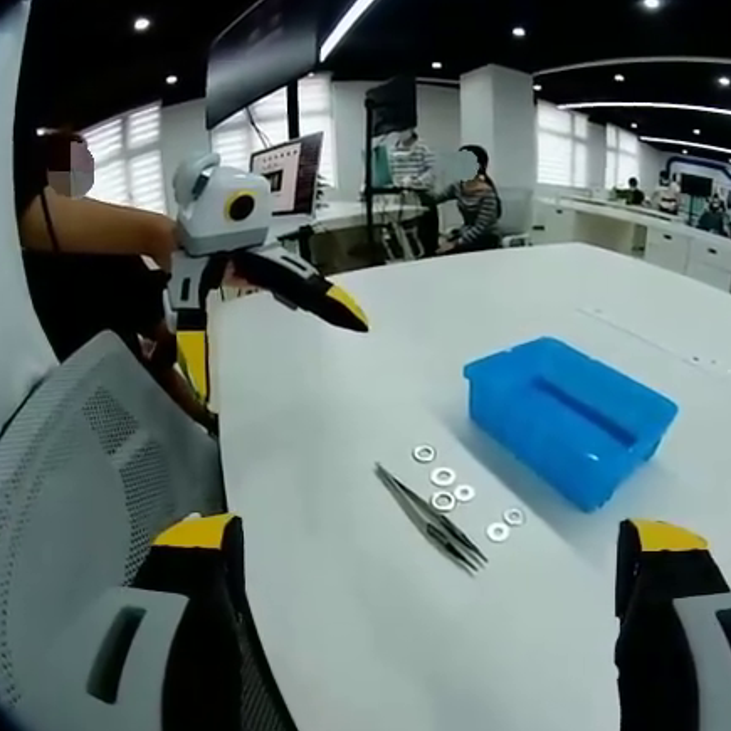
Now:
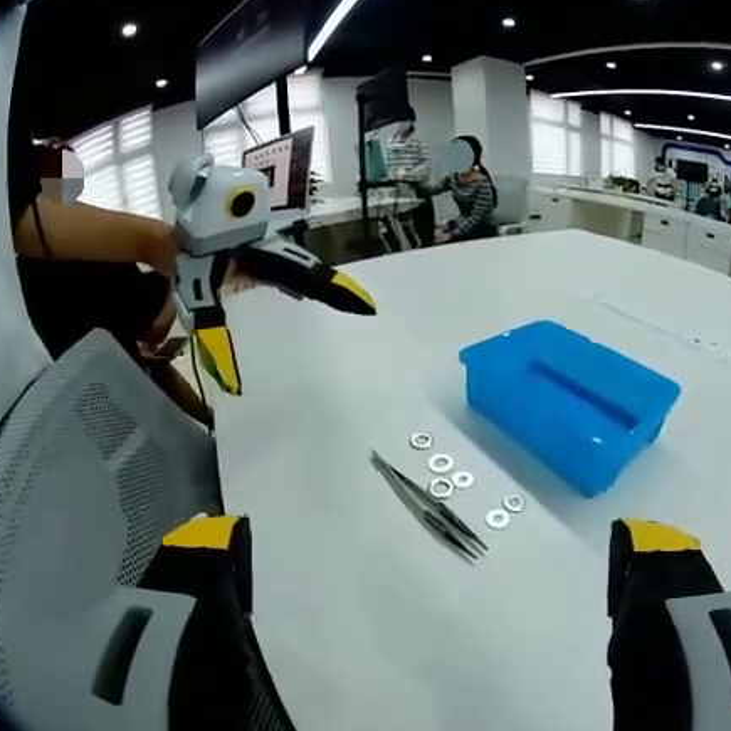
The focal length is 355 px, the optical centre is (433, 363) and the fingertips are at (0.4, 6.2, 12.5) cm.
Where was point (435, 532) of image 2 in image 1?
[437, 544]
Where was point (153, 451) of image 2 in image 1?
[157, 452]
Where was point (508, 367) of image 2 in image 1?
[509, 382]
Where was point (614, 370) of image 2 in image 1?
[613, 388]
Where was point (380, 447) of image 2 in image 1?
[384, 460]
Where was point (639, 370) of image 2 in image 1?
[637, 388]
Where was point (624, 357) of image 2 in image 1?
[623, 375]
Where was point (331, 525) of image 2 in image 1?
[334, 535]
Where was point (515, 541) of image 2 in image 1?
[514, 554]
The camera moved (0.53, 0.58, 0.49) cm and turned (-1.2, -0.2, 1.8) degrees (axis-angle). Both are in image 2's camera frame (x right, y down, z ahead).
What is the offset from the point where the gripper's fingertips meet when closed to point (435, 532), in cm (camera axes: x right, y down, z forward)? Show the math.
Match in image 1: (437, 544)
Lens distortion: too large to triangulate
Depth ≈ 21.4 cm
Right of the camera ≈ 0.1 cm
Down from the camera ≈ 11.1 cm
From the fingertips = (right, down, depth) − fingertips = (0.1, 11.1, 21.4) − (0.4, 6.2, 12.5) = (-0.3, 4.9, 8.9) cm
If I closed now, would that point be between the fingertips? no
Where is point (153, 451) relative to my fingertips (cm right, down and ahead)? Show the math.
Match in image 1: (157, 452)
Lens distortion: too large to triangulate
Depth ≈ 22.6 cm
Right of the camera ≈ -23.8 cm
Down from the camera ≈ 7.4 cm
From the fingertips = (right, down, depth) − fingertips = (-23.8, 7.4, 22.6) − (0.4, 6.2, 12.5) = (-24.2, 1.2, 10.1) cm
If I closed now, would that point be between the fingertips? no
